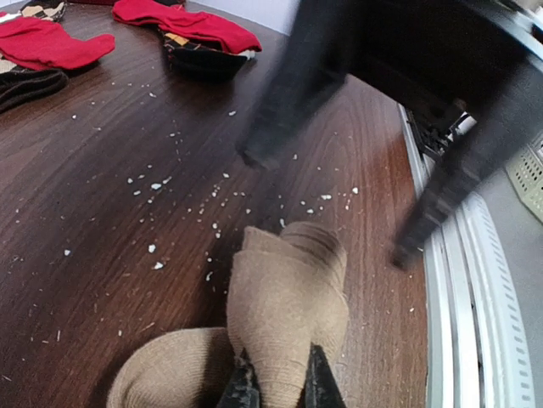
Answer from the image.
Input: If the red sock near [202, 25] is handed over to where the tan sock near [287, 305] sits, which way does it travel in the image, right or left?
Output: right
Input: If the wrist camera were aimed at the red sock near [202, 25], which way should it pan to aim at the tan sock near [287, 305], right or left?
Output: right
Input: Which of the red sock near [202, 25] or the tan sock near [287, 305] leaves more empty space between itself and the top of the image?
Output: the tan sock
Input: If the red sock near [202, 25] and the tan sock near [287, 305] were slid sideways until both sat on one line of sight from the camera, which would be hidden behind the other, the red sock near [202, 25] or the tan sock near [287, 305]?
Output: the red sock
